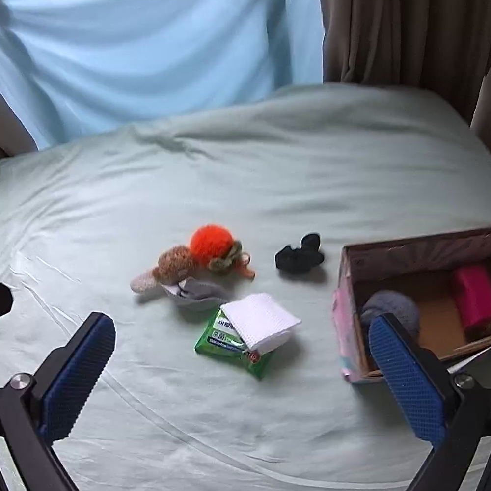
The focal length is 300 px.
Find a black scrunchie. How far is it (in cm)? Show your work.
Location: (299, 259)
Edges: (278, 270), (319, 246)
Size in the image = sqrt((319 - 278)^2 + (270 - 246)^2) = 48 px
True size: about 7.7 cm
Depth = focal length * true size / size in the image = 300 * 7.7 / 48 = 48.1 cm
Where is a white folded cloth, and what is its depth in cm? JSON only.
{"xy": [262, 321], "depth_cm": 39.8}
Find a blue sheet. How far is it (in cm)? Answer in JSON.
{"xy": [151, 42], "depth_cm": 81.4}
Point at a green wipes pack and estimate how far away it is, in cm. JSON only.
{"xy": [232, 344], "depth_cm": 39.8}
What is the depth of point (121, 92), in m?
0.948
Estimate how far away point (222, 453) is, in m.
0.329
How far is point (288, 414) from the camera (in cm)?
35.2
